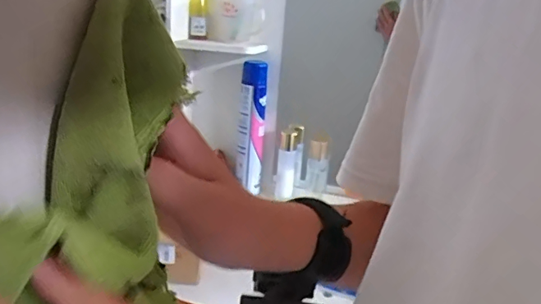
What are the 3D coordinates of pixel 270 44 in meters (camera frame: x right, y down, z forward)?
(-0.001, -0.242, 1.069)

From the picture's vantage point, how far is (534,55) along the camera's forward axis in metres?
0.206

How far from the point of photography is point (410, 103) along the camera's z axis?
302mm

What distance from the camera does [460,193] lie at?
227 millimetres

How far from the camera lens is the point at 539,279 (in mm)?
188

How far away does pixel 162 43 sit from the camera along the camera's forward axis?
223mm

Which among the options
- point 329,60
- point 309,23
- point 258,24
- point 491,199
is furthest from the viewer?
point 329,60

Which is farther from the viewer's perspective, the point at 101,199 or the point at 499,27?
the point at 499,27

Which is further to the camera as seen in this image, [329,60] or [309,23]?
[329,60]

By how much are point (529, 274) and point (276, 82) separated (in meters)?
0.934

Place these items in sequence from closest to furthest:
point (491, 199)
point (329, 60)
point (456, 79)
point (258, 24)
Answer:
point (491, 199) < point (456, 79) < point (258, 24) < point (329, 60)

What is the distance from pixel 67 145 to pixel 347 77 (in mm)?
1498

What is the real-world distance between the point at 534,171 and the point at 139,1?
7.08 inches

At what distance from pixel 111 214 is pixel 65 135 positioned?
3.8 centimetres

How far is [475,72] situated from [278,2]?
2.860 feet

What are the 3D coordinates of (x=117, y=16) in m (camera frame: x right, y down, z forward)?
(-0.067, -0.060, 0.203)

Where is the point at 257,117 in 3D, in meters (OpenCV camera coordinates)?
(-0.031, -0.081, 1.099)

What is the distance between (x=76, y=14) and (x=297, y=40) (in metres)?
1.235

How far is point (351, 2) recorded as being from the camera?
1.474 metres

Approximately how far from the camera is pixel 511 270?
0.198 m

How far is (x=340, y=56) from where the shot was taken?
158.0cm

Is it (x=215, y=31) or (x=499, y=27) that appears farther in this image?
(x=215, y=31)

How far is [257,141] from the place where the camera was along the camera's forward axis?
1.117m
